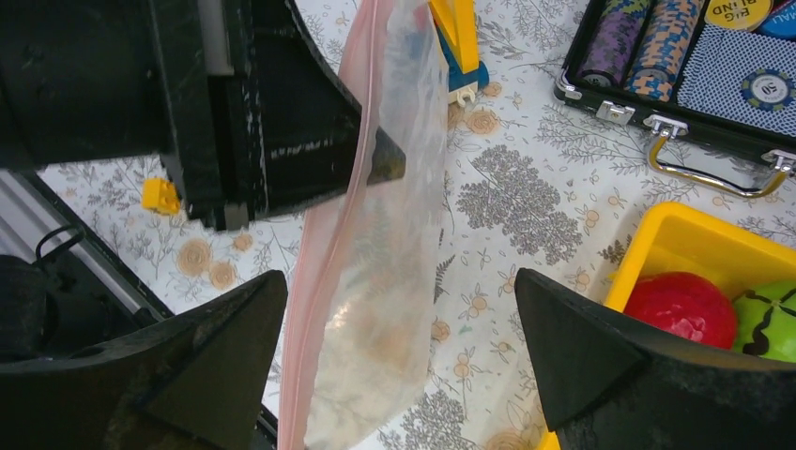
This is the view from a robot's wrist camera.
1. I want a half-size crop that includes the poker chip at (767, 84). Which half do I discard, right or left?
Left
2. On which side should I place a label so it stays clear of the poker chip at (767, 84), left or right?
Left
